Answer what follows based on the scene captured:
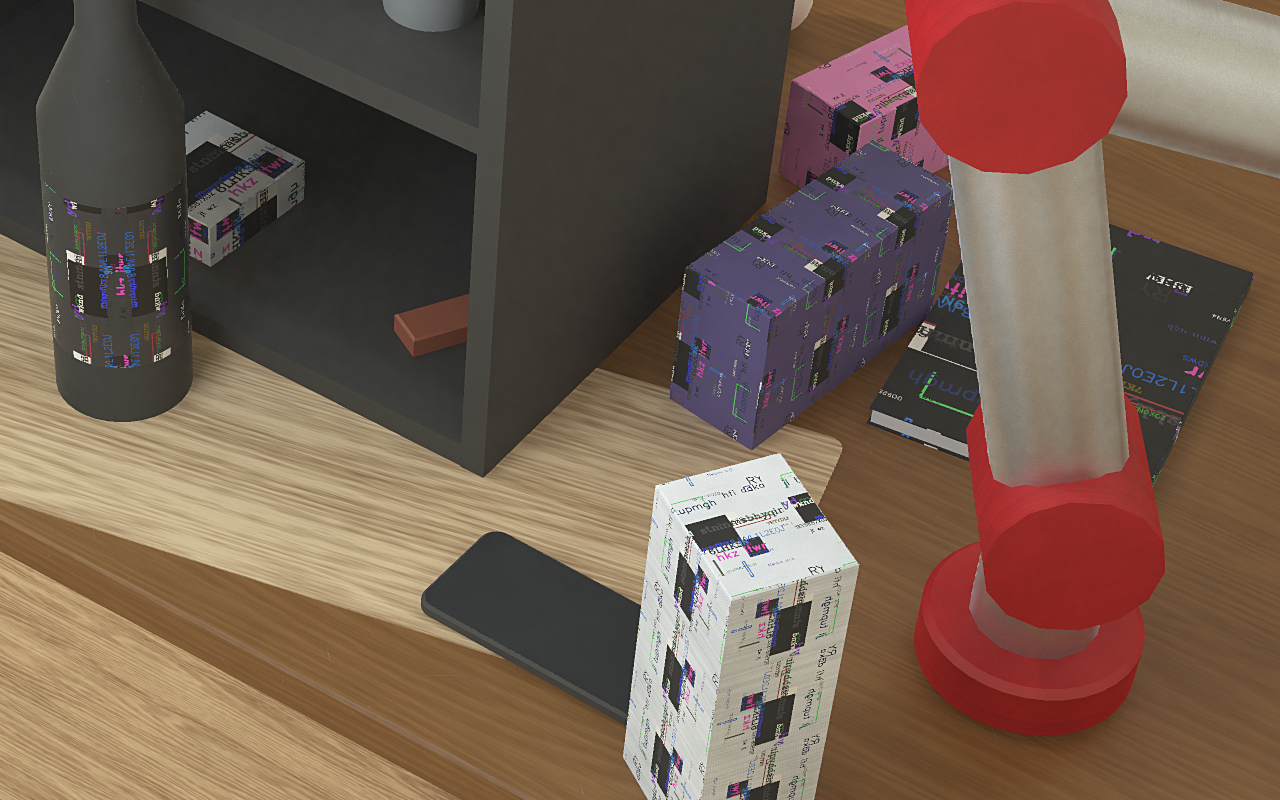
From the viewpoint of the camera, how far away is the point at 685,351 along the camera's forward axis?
1.561 metres

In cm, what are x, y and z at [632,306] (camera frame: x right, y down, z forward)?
(-0.4, -5.4, 161.6)

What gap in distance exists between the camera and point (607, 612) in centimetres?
145.1

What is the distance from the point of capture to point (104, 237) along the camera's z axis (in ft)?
4.765

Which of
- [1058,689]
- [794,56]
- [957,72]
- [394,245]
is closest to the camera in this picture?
[957,72]

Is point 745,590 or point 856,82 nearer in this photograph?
point 745,590

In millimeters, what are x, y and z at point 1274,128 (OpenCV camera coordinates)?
(272, -116, 1192)

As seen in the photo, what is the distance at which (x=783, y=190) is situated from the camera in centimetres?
174.9

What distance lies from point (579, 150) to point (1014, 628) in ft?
1.100

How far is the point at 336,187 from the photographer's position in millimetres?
1686

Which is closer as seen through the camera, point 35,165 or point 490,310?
point 490,310

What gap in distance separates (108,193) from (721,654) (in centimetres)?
42.7

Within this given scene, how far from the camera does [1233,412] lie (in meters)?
1.626

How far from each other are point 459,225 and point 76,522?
0.318m

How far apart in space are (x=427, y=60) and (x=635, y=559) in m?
0.289

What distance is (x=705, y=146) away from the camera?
5.283 feet

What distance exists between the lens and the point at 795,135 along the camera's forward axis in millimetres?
1733

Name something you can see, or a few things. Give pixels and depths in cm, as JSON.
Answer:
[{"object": "box", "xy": [737, 637], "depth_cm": 123.3}]
